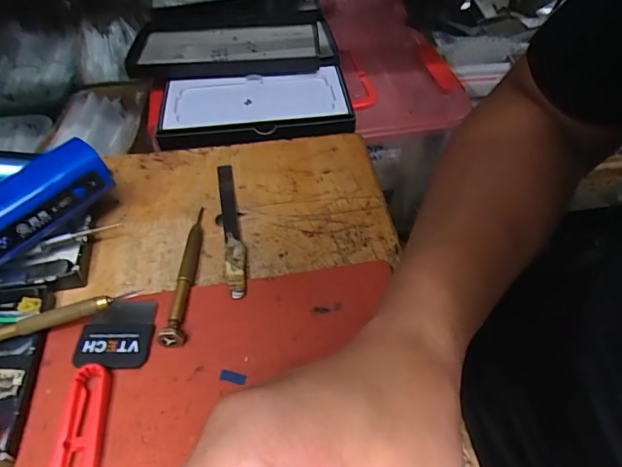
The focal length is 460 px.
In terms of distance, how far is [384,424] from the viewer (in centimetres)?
14.3

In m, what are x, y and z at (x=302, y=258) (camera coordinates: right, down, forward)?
(-0.006, 0.017, 0.299)

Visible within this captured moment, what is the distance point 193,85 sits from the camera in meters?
0.45

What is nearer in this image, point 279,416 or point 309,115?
point 279,416

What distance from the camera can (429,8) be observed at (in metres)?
0.60

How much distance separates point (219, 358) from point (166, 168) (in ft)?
0.56

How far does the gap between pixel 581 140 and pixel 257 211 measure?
0.711ft

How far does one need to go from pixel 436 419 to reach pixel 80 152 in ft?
0.81

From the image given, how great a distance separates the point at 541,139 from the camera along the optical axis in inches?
11.37

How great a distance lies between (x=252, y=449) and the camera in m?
0.13

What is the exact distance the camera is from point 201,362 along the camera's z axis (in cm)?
24.6

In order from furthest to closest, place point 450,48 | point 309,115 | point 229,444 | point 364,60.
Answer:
point 450,48
point 364,60
point 309,115
point 229,444

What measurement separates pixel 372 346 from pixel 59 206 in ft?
0.68

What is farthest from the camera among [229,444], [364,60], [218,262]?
[364,60]

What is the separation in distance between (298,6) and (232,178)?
285 millimetres

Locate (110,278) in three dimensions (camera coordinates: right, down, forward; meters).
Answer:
(-0.127, 0.029, 0.288)

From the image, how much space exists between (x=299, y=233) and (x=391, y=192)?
0.22 m

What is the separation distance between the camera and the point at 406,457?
0.454ft

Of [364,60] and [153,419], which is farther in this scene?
[364,60]

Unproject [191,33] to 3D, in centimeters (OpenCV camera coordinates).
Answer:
(-12.8, -21.4, 49.0)

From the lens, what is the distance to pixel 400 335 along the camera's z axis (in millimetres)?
178

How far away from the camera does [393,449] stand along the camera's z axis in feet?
0.45

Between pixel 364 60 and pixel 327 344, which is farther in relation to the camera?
pixel 364 60
